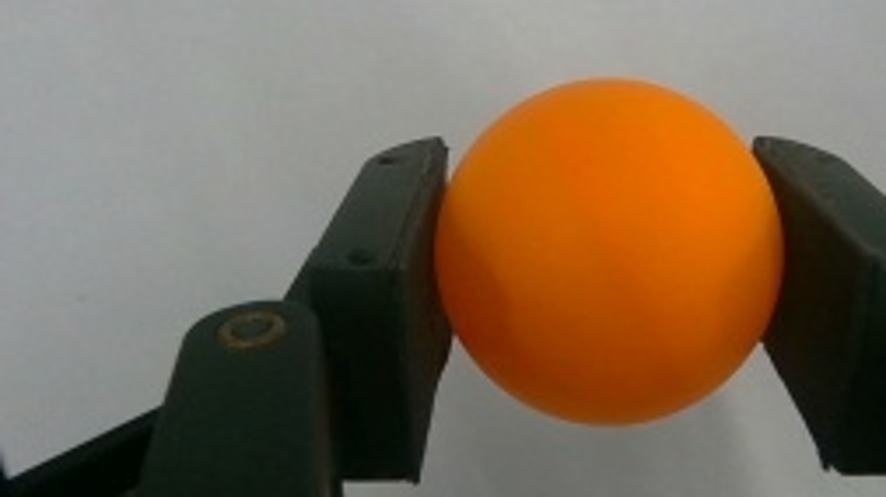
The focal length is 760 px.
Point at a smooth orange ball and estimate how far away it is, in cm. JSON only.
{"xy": [611, 239], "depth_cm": 8.5}
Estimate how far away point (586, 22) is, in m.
0.164
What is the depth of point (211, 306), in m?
0.165
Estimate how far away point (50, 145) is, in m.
0.170
